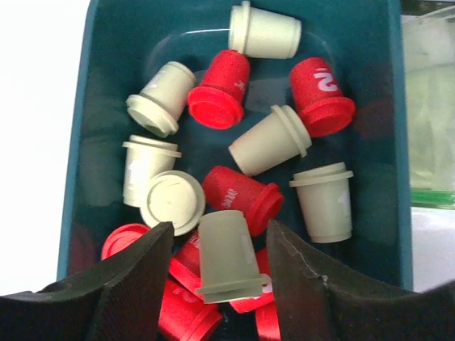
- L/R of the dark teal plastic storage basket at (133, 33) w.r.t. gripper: Left.
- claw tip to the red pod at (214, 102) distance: 3 inches.
